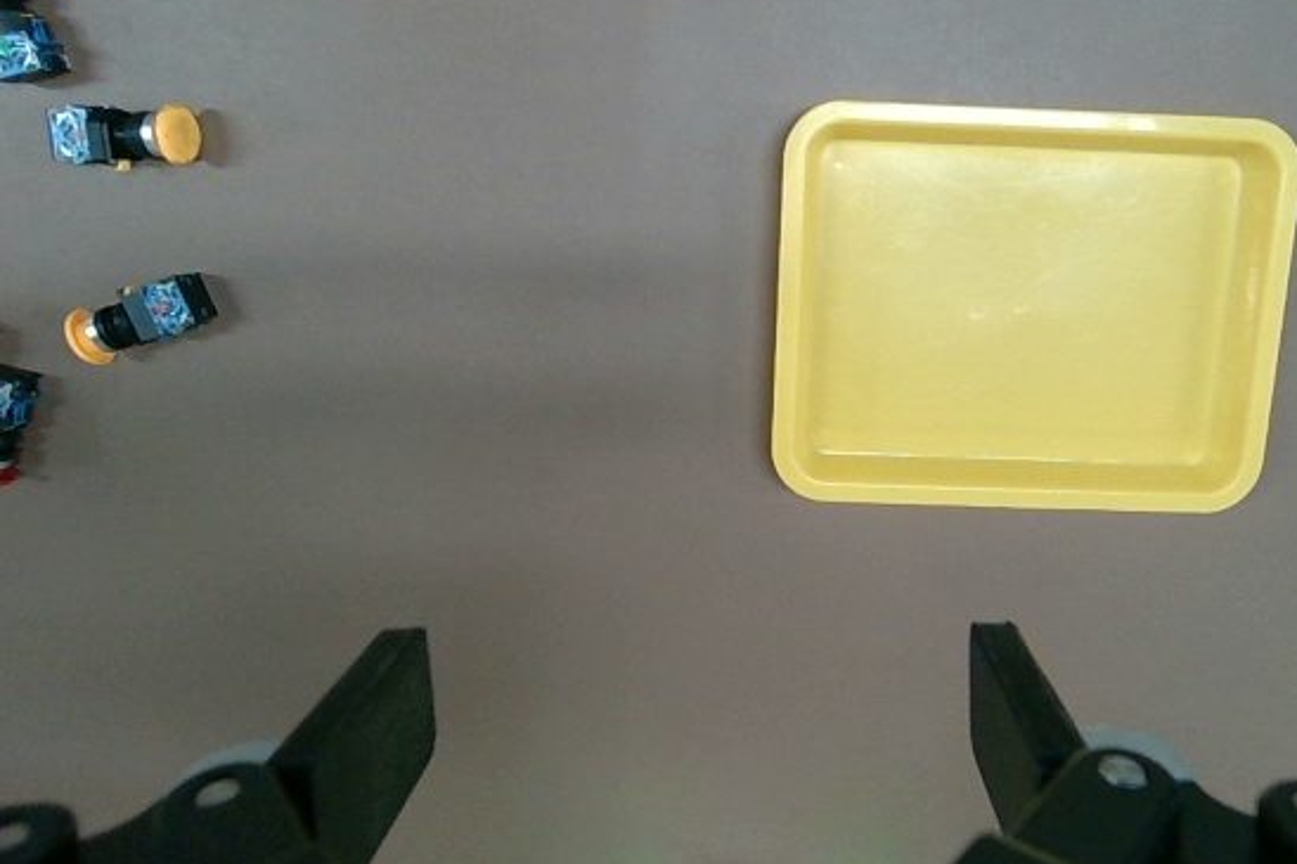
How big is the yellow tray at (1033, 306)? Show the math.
Actual size ~ 33.6 cm
Edge pixels: (777, 299), (1284, 320)
Size in pixels = sqrt((1284 - 777)**2 + (320 - 299)**2) = 507 px
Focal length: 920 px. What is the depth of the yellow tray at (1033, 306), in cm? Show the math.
Depth = focal length * actual size / size in pixels = 920 * 33.6 / 507 = 61.0 cm
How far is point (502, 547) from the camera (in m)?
0.65
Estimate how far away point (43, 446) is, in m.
0.64
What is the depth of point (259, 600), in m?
0.66
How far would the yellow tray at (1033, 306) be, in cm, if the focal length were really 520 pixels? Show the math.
Depth = focal length * actual size / size in pixels = 520 * 33.6 / 507 = 34.5 cm
